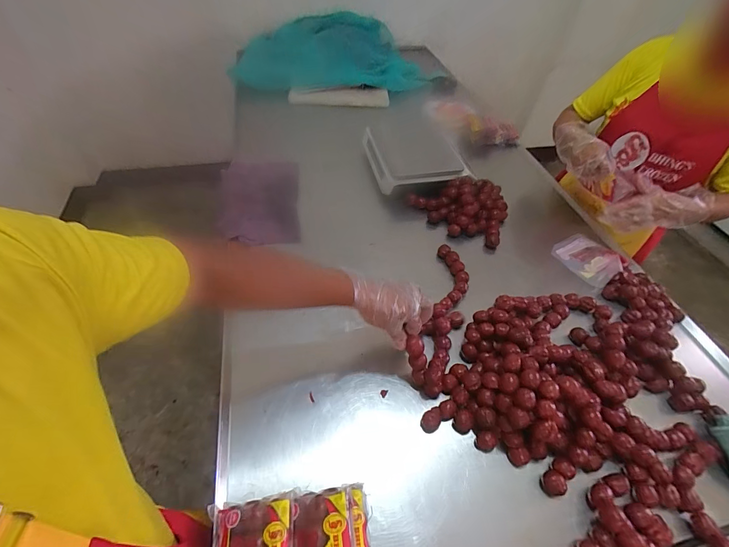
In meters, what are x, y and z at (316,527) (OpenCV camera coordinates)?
(-0.068, 0.359, 0.475)

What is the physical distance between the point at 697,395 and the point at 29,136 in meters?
2.116

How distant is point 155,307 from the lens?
319 mm

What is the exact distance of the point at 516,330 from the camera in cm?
71.4

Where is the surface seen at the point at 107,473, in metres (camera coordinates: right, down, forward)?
(-0.194, 0.151, 0.253)

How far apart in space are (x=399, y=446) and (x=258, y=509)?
0.882 feet

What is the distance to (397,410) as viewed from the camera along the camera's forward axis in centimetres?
65.9

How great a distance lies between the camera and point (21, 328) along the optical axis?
21.0cm

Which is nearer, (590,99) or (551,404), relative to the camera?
(551,404)

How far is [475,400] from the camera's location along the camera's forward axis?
2.061 ft

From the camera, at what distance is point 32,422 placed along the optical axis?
0.210 meters

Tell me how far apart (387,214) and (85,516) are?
95.8cm

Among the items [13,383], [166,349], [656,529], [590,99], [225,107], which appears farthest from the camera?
[166,349]

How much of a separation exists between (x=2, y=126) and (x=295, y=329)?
4.705 feet

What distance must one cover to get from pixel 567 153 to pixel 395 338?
2.451ft

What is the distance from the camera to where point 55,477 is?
216 millimetres

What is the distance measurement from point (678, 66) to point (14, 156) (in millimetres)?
2134

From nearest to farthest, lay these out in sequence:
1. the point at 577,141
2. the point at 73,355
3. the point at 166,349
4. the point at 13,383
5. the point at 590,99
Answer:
the point at 13,383 < the point at 73,355 < the point at 577,141 < the point at 590,99 < the point at 166,349

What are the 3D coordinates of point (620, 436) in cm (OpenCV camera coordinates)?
(44.7, 28.5, 58.5)

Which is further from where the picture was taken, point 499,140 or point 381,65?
point 381,65

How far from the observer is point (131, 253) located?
32.6 centimetres

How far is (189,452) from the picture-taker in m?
1.313

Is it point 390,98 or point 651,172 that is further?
point 390,98
